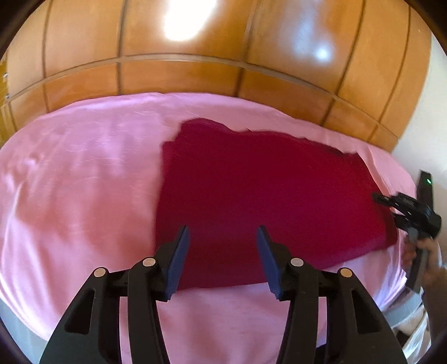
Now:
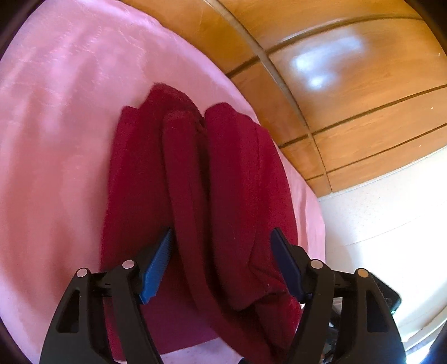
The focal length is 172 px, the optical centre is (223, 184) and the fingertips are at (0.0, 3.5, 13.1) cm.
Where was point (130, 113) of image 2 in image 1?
[169, 144]
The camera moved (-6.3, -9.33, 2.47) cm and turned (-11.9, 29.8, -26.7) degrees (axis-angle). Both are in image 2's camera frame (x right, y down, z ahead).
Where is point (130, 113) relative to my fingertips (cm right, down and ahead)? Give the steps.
Same point in image 1: (169, 144)
Lens distortion: significant, but it mostly cancels in the depth
Corrected for the turn = (169, 144) rotated by (11.9, -29.8, 26.7) degrees = (79, 23)
Parallax in y = 23 − 113 = -90 px
Pixels from centre = 23 − 184 = -161 px
Depth = (focal length × move down − pixels from centre × move ahead) ÷ parallax = (172 × (-9.33) − (-161) × 2.47) ÷ (-90) = (-1604.76 − (-397.67)) ÷ (-90) = -1207.09 ÷ (-90) = 13.4 cm
Right of the camera ≈ -8.7 cm
Down from the camera ≈ -6.6 cm
Offset = (right, down, depth) − fingertips = (-8.7, -6.6, 13.4) − (0.0, 3.5, 13.1) = (-8.7, -10.1, 0.3) cm
Is that point where the fingertips would close? no
